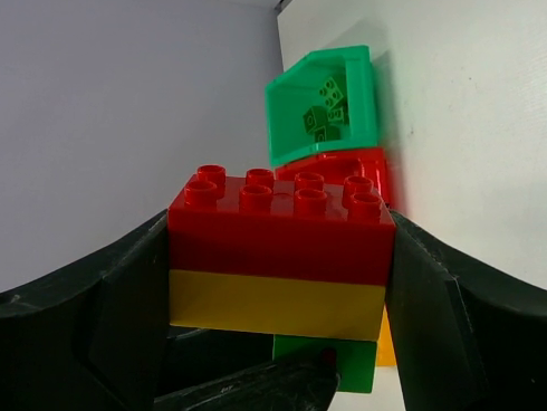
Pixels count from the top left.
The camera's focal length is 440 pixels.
A straight line from the green brick seen at x=355, y=355 to the yellow brick seen at x=320, y=309 would be 0.018 m long.
From the viewpoint of this photo, the yellow brick seen at x=320, y=309 is 0.125 m away.
End to end, the yellow brick seen at x=320, y=309 spans about 0.061 m.
